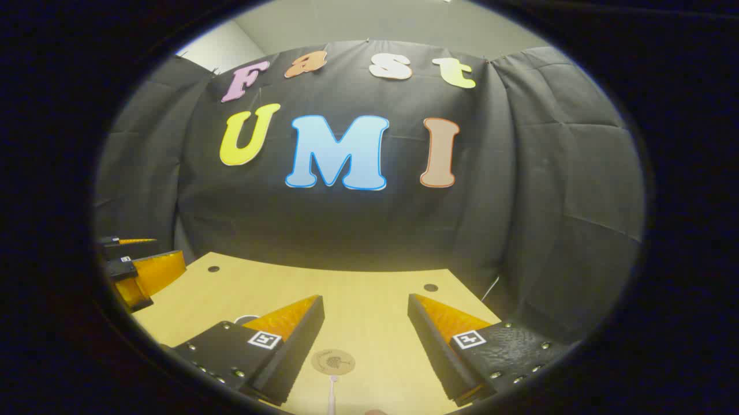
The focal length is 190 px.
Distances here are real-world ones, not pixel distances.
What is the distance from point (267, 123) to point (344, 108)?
0.965ft

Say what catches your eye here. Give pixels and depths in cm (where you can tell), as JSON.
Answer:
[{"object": "white toothbrush", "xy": [331, 395]}, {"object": "round brown coaster", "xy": [333, 361], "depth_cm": 28.6}, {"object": "desktop", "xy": [358, 288], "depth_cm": 60.7}]

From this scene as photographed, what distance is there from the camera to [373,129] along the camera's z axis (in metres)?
0.55

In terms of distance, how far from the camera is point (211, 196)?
614 millimetres

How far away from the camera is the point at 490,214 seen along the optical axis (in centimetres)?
63.8

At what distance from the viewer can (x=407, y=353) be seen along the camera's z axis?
1.035 ft

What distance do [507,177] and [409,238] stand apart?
505mm

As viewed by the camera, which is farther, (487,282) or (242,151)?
(487,282)

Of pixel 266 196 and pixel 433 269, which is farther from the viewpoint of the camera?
pixel 433 269

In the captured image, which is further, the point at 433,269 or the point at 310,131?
the point at 433,269

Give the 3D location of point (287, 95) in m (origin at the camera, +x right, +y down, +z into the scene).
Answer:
(-0.295, -0.558, 0.517)

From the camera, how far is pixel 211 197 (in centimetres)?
61.5

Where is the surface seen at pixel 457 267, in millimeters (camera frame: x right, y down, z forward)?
(403, 206, 741)

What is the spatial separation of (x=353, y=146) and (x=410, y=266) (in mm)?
558

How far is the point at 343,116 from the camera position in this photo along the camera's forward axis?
0.55 m

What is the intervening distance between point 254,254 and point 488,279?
103.7cm

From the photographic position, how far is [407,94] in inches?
20.86

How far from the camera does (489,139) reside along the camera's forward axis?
1.871ft
